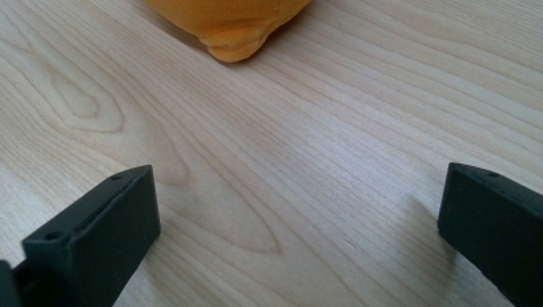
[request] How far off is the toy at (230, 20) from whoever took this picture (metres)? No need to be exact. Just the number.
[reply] 0.11
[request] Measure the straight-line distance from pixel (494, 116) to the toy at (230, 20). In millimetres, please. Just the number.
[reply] 111
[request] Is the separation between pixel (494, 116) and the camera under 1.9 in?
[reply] No.
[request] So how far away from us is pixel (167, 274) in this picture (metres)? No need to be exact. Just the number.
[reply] 0.09
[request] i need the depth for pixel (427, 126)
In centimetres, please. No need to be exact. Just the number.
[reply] 11
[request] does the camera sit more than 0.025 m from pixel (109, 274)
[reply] Yes.
